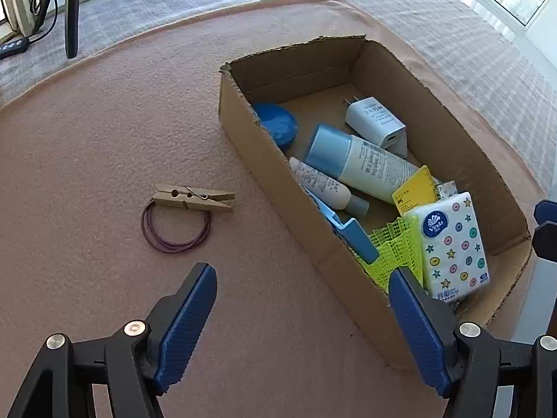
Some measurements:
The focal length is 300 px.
Operator: will need to grip the pale blue cap, how wide is it
Give it in m. Just the number.
Robot: 0.031
Operator: Between the blue round lid @ <278, 120> and the clothespin @ <186, 197>, which is at greater depth?
Robot: blue round lid
Operator: How far does the camera sit from the pale blue cap (m)? Just the number.
Robot: 0.228
